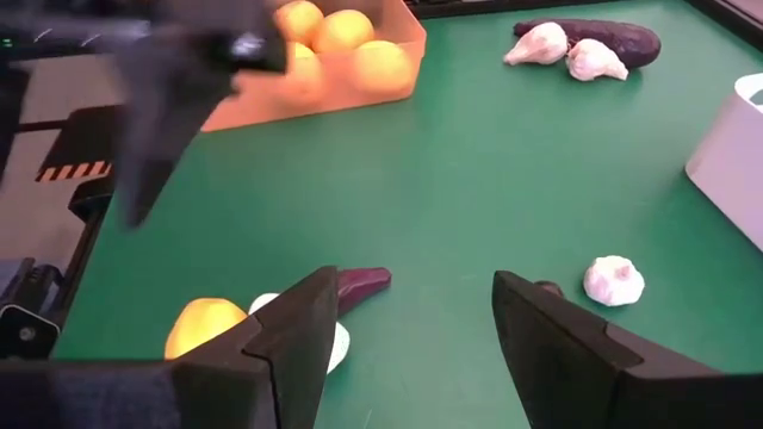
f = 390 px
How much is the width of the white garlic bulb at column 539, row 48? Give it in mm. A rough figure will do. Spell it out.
Thirty-seven millimetres
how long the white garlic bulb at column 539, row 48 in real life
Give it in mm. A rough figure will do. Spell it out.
Fifty-three millimetres
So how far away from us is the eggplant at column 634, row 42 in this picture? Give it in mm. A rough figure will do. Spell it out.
Four hundred eighteen millimetres
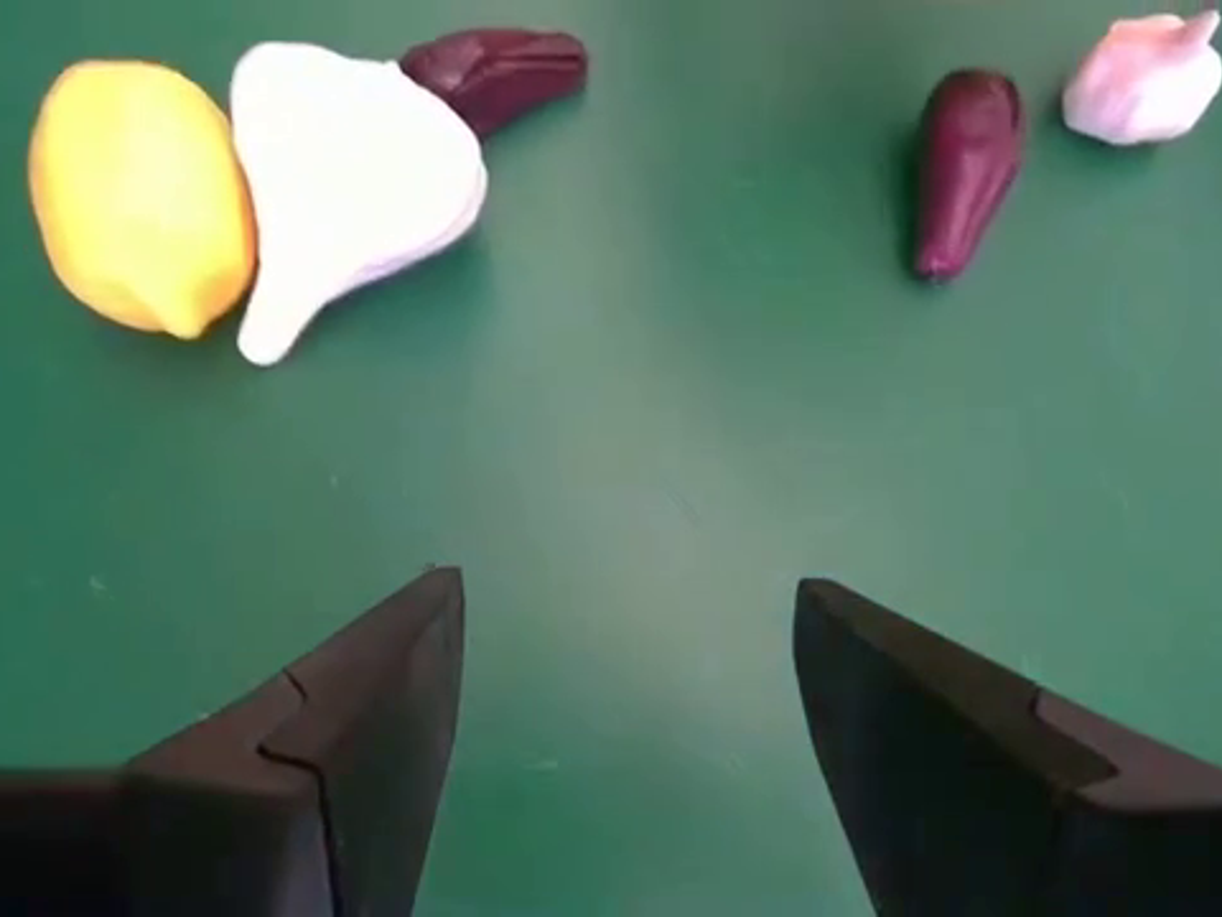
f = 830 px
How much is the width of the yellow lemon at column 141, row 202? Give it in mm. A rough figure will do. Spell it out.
Forty-six millimetres
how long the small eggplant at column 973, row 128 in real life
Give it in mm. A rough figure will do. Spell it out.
Fifty-one millimetres
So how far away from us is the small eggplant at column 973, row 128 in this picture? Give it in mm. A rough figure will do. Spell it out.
Two hundred ten millimetres
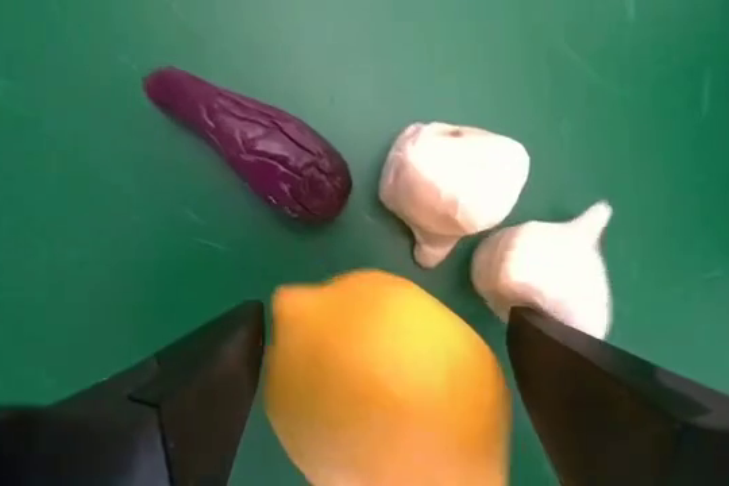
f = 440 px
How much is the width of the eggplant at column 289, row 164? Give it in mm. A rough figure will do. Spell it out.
Eighteen millimetres
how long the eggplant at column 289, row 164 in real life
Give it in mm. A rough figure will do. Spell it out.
Fifty-five millimetres
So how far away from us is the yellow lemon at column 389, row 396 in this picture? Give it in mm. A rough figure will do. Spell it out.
Eighty-five millimetres
